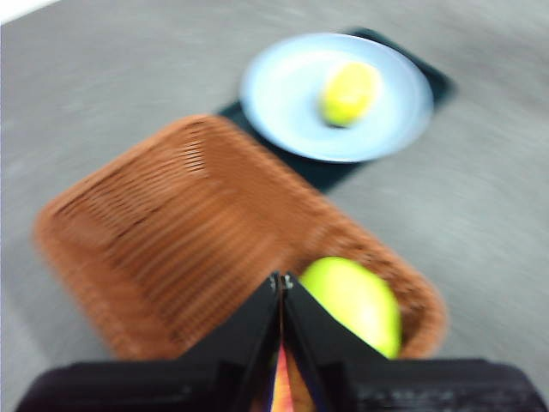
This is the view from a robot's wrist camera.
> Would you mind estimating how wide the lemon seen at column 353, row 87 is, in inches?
About 2.2 inches, judging by the image.
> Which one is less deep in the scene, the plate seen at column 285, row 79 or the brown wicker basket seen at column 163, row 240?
The brown wicker basket is nearer.
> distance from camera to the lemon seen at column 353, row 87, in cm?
I'd estimate 40.5 centimeters.
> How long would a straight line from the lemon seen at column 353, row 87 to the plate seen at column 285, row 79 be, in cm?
approx 11.3 centimeters
